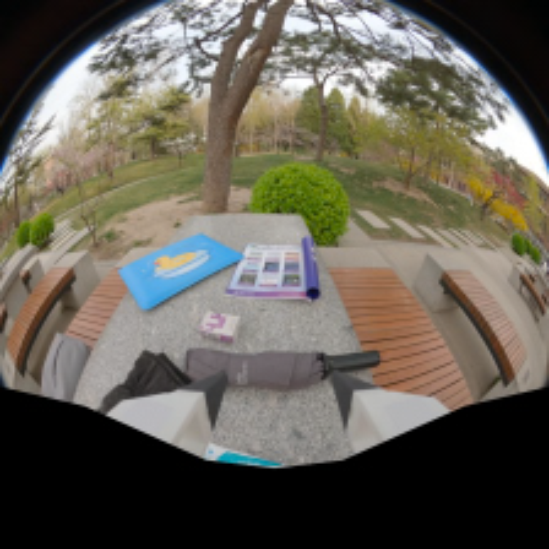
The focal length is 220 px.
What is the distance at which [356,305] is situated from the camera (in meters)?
1.03

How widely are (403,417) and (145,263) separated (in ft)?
2.24

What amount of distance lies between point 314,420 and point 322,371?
84 millimetres

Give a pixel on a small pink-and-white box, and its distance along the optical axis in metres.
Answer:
(219, 324), 0.406 metres

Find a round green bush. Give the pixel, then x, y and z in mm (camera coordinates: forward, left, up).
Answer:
(302,199), at (1795, -247, 672)

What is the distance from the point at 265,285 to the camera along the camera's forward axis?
0.55m

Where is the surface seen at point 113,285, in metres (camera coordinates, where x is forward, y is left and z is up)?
(1.078, 1.021, -0.061)

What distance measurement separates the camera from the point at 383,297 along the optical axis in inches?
42.49

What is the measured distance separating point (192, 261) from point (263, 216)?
0.55 metres

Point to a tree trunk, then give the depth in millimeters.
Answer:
(224, 136), 2265 millimeters

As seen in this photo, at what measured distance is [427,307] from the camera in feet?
5.04

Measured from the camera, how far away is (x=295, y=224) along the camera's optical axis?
0.98 meters

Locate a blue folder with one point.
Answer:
[180, 270]

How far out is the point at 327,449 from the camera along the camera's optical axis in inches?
8.84

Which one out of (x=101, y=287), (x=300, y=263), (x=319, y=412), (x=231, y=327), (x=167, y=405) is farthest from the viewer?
(x=101, y=287)

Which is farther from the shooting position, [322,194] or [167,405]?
[322,194]

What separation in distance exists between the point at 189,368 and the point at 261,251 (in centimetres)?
48.2

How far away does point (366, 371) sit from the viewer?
0.35 meters

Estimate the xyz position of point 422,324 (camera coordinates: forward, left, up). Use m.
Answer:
(0.893, -0.766, -0.252)

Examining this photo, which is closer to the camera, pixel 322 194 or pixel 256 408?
pixel 256 408

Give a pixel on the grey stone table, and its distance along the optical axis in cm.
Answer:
(275, 322), 45.4 cm

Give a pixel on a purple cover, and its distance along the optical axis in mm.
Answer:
[278, 270], 610 mm

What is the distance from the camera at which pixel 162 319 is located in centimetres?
43.3
